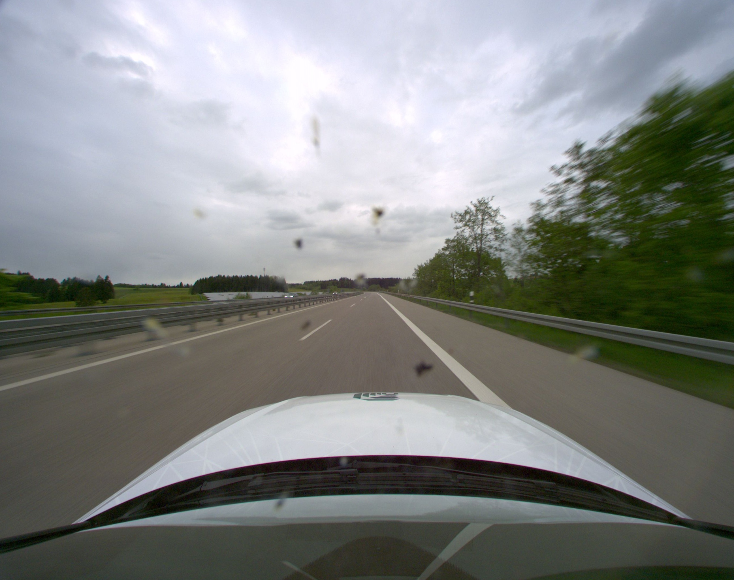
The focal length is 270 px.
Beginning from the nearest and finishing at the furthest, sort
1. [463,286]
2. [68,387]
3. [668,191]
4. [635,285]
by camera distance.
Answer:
[68,387]
[668,191]
[635,285]
[463,286]

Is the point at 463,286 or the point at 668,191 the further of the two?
the point at 463,286

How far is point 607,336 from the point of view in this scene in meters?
5.82

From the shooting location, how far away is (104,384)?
460 centimetres

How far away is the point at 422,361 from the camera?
5.86 metres

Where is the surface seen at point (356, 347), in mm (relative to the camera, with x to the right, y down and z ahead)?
(-428, 1568, 7440)

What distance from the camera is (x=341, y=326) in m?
11.9

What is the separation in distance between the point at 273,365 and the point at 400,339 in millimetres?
3914

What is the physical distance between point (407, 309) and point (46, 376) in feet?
59.2

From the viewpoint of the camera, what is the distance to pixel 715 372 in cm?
475

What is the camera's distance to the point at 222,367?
18.2 ft

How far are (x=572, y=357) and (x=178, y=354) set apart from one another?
30.5 feet

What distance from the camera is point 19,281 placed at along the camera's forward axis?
937 inches

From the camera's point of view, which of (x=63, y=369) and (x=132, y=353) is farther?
(x=132, y=353)

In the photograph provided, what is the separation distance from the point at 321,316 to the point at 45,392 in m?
12.5

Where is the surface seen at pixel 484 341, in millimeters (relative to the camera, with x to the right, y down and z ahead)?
(3319, 1533, 8114)

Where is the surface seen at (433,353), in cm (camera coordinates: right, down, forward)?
(146, 153, 649)

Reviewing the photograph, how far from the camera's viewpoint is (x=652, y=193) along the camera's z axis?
926 centimetres

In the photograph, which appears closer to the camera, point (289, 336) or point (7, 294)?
point (289, 336)

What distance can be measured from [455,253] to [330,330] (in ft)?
102

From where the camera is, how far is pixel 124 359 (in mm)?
6303

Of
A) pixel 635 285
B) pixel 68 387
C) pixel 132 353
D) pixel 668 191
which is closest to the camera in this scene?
pixel 68 387

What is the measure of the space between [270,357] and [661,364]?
8.02 metres
